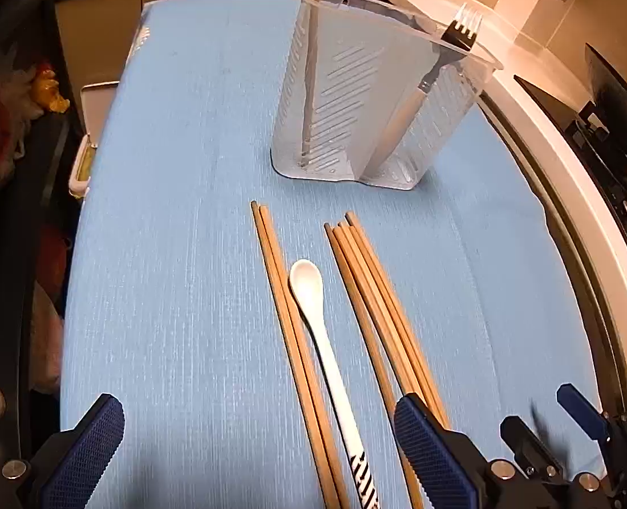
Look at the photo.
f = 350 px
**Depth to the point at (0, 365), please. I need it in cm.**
36.7 centimeters from the camera.

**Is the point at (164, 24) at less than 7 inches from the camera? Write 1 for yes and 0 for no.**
0

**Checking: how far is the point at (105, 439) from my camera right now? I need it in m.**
About 0.083 meters from the camera.

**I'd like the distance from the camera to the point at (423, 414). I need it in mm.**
That's 96 millimeters.

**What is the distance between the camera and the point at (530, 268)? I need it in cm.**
Its depth is about 32.8 centimeters.

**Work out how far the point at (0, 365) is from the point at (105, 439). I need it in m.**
Straight line: 0.523 meters.

